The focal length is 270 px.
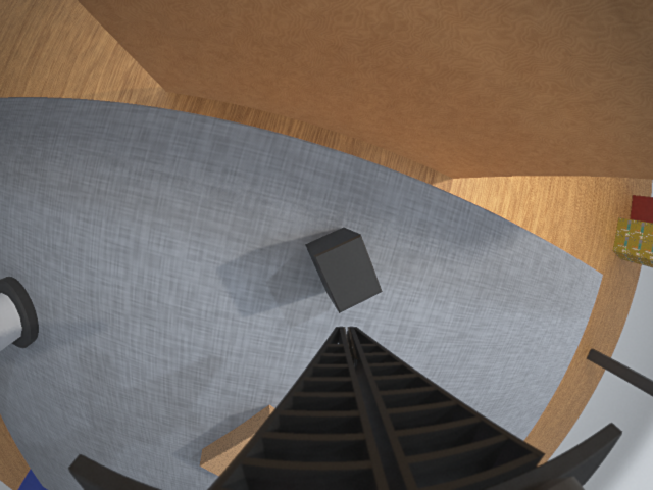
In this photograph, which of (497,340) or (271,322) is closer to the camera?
(271,322)

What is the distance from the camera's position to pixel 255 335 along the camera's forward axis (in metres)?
0.243

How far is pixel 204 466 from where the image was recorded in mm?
227

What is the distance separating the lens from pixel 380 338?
27.1 centimetres

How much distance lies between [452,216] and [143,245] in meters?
0.303

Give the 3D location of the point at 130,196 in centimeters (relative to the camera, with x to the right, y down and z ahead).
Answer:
(-17.5, -4.3, 19.8)

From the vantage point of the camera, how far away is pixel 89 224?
0.192 meters

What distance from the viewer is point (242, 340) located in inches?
9.51

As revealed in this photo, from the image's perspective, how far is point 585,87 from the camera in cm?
21.9

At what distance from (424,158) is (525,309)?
0.734 metres

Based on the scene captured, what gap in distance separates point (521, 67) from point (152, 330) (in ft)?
1.872

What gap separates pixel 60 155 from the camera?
17.1 cm

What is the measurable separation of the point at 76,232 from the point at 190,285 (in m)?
0.137

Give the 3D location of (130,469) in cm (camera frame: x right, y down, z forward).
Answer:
(-30.3, 34.5, 24.1)

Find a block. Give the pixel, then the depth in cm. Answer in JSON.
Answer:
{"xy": [344, 267], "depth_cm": 19.6}

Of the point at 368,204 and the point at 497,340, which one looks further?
the point at 497,340

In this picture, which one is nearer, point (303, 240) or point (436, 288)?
point (303, 240)

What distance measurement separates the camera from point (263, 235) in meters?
0.229
